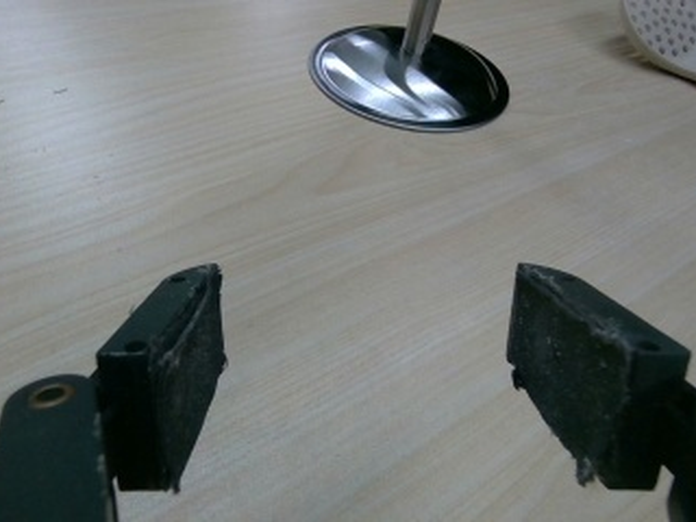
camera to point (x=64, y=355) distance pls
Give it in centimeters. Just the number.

17.1

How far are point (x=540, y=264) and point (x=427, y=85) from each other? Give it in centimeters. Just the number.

15.6

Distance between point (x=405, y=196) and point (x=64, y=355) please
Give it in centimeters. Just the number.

18.0

